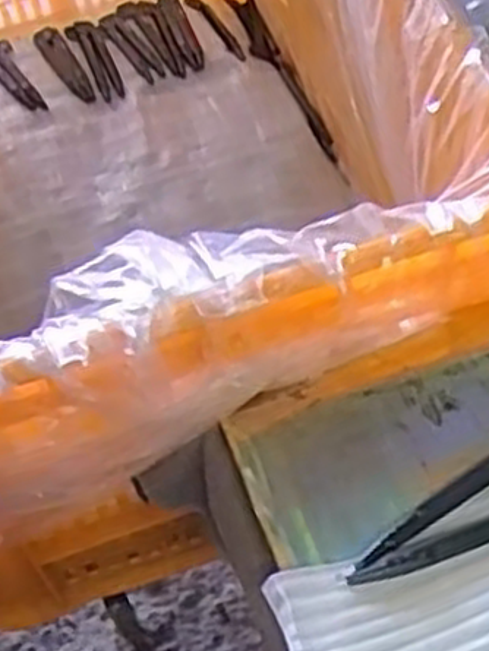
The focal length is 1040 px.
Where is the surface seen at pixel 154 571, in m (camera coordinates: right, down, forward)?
(-0.055, 0.150, 0.638)

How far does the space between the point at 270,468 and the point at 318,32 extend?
1.202 ft

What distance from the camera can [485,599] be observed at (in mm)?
386

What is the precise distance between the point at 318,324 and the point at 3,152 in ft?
1.162

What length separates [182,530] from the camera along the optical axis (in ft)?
2.038

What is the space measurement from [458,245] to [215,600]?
58.3cm

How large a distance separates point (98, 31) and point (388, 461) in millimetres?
496

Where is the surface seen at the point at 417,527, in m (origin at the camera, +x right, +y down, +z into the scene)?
(0.065, 0.076, 0.403)

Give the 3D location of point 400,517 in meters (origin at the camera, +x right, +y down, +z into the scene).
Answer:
(0.059, 0.074, 0.408)

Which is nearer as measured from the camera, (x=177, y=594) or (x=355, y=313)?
(x=355, y=313)

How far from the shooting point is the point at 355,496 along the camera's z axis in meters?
0.419

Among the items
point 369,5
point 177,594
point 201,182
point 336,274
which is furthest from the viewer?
point 177,594

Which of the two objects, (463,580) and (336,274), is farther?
(336,274)

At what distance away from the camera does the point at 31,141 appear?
738 millimetres

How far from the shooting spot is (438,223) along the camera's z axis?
44.2 centimetres

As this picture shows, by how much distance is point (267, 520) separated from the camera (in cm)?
41.7

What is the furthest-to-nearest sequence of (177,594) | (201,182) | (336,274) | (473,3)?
(177,594) > (473,3) > (201,182) > (336,274)

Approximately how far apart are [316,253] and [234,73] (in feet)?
1.195

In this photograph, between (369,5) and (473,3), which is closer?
(369,5)

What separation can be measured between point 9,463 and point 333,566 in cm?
14.6

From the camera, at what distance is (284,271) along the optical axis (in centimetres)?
44.1

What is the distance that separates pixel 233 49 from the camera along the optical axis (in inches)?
31.28

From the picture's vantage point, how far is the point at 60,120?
753mm
